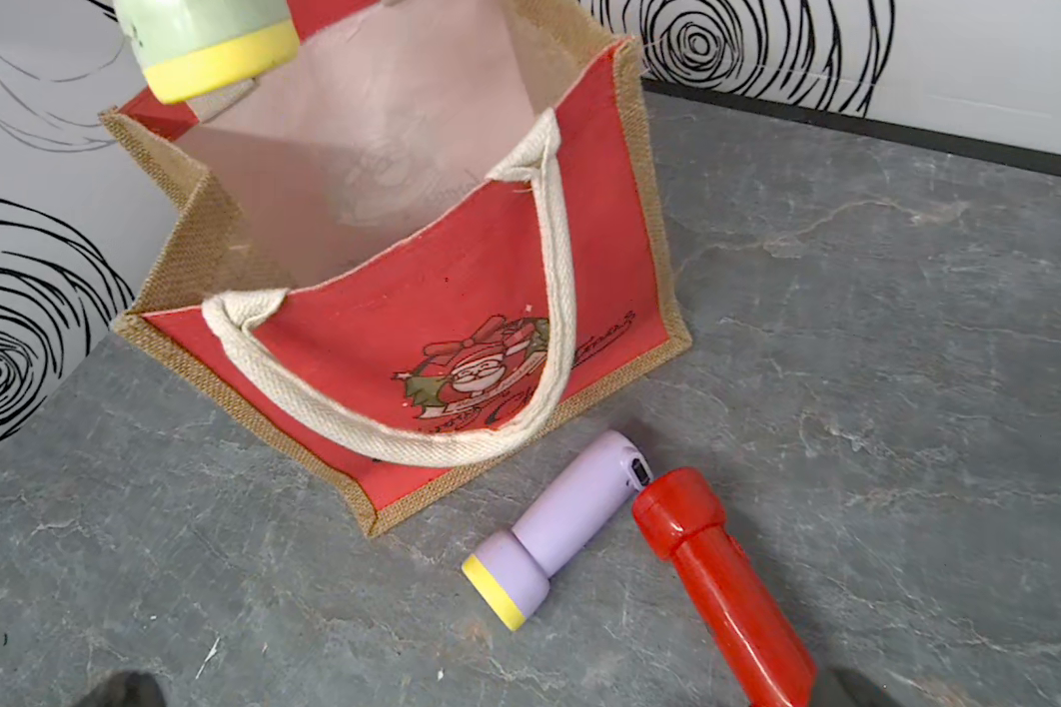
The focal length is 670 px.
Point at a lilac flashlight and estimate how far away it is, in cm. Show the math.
Pixel: (511, 568)
Edges: (486, 600), (637, 449)
Span in the image = sqrt((637 - 486)^2 + (600 - 449)^2) = 214 px
Real span: about 11.7 cm
Distance = focal length * real span / span in the image = 670 * 11.7 / 214 = 36.6 cm
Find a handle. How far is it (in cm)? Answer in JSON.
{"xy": [238, 311], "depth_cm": 25.9}
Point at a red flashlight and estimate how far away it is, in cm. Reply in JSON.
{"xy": [677, 510], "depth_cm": 36.0}
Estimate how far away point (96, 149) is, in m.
0.663
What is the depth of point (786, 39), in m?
0.541
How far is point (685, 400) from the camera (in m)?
0.437
